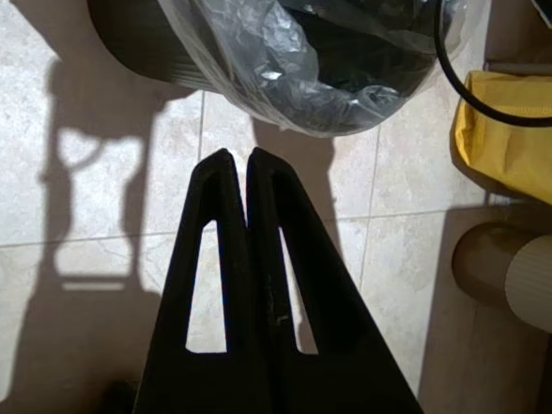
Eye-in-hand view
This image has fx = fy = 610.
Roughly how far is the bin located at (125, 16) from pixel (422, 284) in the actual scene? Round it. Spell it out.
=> Seventy centimetres
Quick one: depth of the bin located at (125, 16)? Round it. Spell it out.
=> Fifty-seven centimetres
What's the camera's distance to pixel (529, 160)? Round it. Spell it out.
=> Ninety-five centimetres
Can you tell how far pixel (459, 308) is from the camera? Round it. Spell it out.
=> One hundred fourteen centimetres
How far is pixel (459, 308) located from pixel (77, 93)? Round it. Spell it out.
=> Seventy-nine centimetres
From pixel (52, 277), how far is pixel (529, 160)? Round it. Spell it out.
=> Seventy centimetres
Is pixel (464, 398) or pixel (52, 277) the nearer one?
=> Pixel (52, 277)
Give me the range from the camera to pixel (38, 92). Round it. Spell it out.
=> Sixty centimetres
